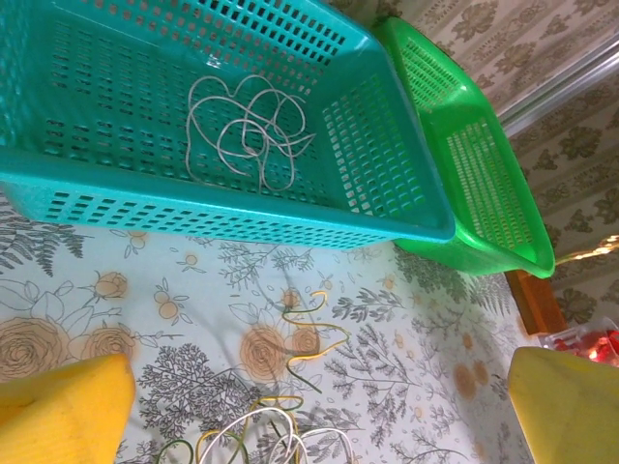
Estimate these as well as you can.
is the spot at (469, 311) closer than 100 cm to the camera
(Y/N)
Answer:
Y
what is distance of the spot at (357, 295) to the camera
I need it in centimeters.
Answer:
37.5 cm
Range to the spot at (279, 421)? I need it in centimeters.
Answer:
26.6 cm
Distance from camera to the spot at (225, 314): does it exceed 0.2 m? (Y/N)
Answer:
Y
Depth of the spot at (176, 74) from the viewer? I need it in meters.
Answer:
0.349 m
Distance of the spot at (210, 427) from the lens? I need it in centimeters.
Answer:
23.7 cm
